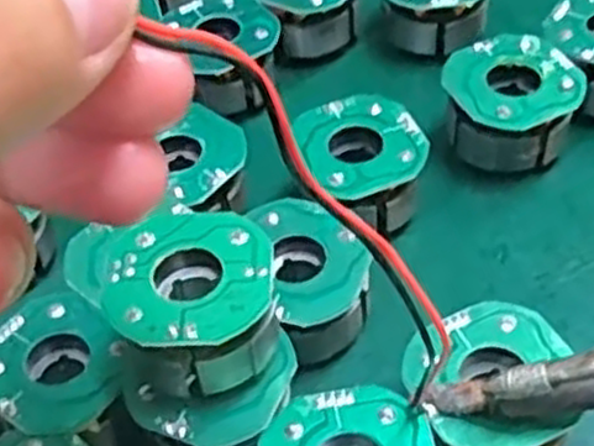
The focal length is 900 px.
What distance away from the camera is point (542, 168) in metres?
0.222

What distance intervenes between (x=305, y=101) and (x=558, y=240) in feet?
0.267

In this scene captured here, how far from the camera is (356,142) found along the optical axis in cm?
21.4

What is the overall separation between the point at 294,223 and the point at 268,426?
0.048 metres

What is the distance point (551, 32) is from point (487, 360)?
3.90 inches

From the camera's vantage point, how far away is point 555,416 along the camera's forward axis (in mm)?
155

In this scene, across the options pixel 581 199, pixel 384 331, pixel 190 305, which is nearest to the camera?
pixel 190 305

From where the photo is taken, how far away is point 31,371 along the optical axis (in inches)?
6.72

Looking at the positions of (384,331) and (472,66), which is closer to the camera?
(384,331)

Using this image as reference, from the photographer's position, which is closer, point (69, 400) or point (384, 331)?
point (69, 400)

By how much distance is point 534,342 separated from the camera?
0.546ft

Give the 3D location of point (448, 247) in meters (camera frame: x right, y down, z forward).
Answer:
(0.035, 0.006, 0.209)

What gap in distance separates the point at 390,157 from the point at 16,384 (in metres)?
0.094

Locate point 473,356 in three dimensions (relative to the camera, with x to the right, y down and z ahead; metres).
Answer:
(0.032, 0.025, 0.165)

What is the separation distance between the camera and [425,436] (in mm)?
155

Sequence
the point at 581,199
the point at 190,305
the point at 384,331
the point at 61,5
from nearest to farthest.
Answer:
the point at 61,5 < the point at 190,305 < the point at 384,331 < the point at 581,199

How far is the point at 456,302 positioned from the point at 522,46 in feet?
0.221

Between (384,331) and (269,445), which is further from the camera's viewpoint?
(384,331)

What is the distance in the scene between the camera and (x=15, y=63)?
0.227ft

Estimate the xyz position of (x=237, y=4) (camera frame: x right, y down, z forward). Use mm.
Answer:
(-16, -59, 243)

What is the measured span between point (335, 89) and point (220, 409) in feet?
0.383

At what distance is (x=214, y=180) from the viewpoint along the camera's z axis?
0.200 meters

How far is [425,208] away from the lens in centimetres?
21.6
